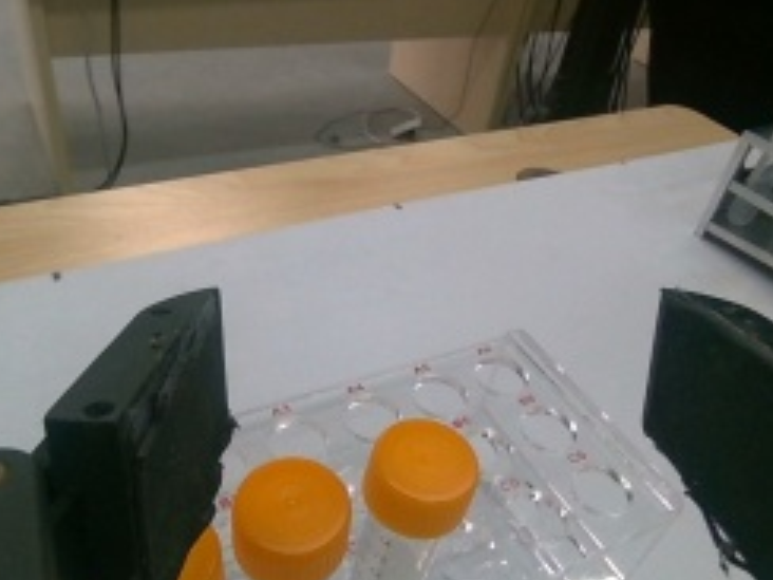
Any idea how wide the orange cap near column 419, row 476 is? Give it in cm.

1.8 centimetres

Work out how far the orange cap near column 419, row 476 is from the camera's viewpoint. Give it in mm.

126 millimetres

